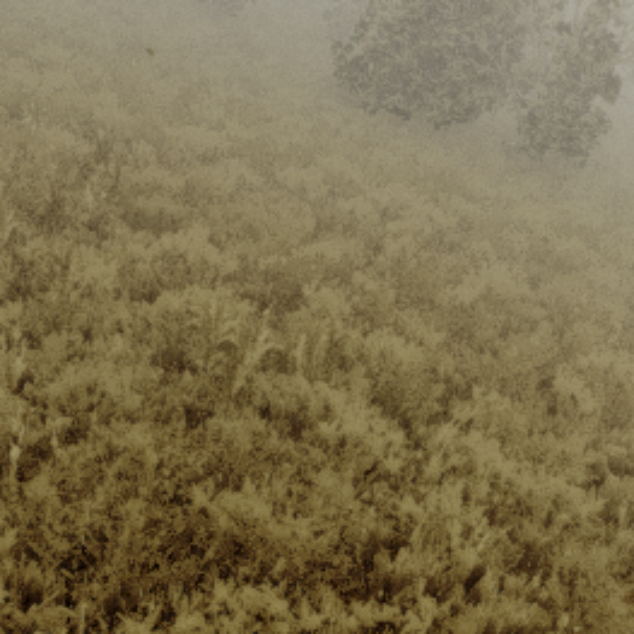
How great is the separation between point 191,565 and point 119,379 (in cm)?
173

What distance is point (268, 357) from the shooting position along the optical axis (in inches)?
237

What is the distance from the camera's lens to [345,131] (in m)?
14.8

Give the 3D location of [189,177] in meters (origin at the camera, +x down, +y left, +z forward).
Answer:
(-1.67, 1.51, 9.72)

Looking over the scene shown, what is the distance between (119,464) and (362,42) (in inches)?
574

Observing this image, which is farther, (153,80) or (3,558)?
(153,80)

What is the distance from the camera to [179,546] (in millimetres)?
4266

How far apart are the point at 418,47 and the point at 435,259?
855 centimetres

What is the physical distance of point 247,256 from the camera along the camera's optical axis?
7897 mm

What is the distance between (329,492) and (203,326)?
2008 mm

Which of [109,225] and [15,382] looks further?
[109,225]

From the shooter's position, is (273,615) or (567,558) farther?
(567,558)

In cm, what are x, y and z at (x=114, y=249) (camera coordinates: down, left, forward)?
(-57, 174, 702)

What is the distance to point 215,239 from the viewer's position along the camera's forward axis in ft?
27.6

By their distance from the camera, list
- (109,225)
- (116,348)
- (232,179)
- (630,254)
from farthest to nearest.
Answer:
(630,254) > (232,179) > (109,225) > (116,348)

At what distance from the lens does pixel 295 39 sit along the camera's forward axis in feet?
80.8

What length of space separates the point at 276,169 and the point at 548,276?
13.2ft

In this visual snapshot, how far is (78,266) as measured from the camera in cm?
686

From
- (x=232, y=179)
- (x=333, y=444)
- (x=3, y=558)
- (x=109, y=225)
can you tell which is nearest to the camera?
(x=3, y=558)

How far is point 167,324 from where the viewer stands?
6.43m

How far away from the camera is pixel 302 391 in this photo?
5644 millimetres

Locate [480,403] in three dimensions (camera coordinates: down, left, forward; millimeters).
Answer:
(686, -1294, 5904)

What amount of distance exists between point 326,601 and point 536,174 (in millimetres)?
12503
